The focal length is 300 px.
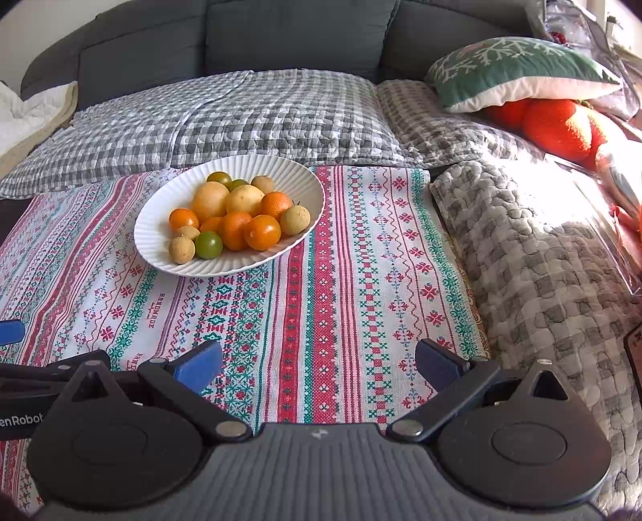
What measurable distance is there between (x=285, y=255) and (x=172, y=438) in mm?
249

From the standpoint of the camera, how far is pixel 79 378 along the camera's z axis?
0.062 meters

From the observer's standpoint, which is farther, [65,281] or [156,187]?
[156,187]

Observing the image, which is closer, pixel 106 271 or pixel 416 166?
pixel 106 271

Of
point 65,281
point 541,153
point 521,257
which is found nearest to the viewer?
point 521,257

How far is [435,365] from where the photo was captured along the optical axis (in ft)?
0.350

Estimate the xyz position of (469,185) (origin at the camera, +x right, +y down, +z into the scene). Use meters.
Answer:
(0.183, -0.105, 0.320)

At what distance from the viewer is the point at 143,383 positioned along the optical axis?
0.074 metres

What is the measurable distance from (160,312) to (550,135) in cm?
61.7

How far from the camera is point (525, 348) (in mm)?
195

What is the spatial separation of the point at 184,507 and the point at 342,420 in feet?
0.589

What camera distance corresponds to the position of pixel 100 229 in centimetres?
33.7

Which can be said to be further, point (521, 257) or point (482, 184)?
point (482, 184)

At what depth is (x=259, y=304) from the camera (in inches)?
10.39

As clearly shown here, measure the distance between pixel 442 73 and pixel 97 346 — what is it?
0.676 meters

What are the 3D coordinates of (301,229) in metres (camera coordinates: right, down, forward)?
(-0.015, -0.038, 0.267)

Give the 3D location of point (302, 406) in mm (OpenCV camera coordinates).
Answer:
(-12, 97, 201)

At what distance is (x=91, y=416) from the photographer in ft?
0.159

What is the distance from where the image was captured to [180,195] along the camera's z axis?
1.103 feet

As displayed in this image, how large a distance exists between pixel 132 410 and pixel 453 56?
0.668 metres

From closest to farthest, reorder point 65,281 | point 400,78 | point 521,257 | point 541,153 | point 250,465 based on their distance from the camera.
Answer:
point 250,465
point 521,257
point 65,281
point 541,153
point 400,78

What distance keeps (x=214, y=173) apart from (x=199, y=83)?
1.846 feet

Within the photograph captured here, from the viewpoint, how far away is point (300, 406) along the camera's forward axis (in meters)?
0.200
